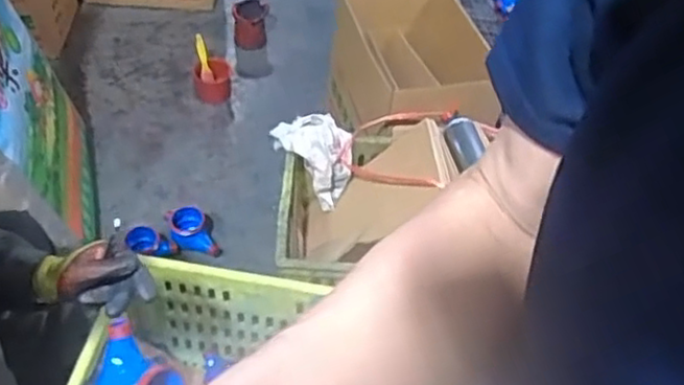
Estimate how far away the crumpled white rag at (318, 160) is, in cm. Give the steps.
Edge pixels: (275, 126), (334, 207)
Real span: about 20.3 cm
Span in the image = sqrt((334 - 275)^2 + (207 - 126)^2) = 100 px
Focal length: about 720 px
Distance = focal length * real span / span in the image = 720 * 20.3 / 100 = 146.2 cm
